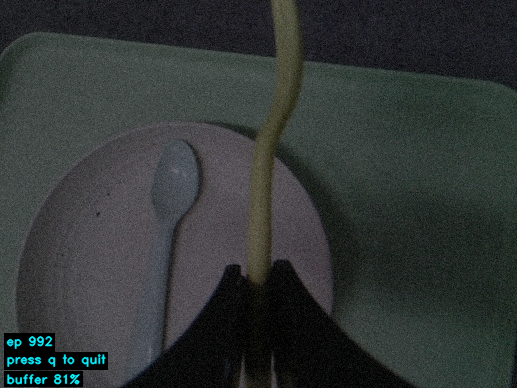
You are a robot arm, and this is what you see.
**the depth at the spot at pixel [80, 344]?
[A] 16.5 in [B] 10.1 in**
[B] 10.1 in

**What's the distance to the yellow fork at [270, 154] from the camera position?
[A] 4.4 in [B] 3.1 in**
[A] 4.4 in

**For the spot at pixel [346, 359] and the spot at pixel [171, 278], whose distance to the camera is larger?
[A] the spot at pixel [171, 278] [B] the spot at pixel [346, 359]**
[A] the spot at pixel [171, 278]

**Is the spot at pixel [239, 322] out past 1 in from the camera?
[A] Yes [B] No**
[A] Yes

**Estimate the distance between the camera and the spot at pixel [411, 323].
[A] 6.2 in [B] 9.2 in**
[B] 9.2 in

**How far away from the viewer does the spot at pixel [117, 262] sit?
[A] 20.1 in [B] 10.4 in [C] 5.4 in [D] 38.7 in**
[B] 10.4 in

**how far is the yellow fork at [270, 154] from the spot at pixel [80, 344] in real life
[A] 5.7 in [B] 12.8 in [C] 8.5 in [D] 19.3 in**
[C] 8.5 in

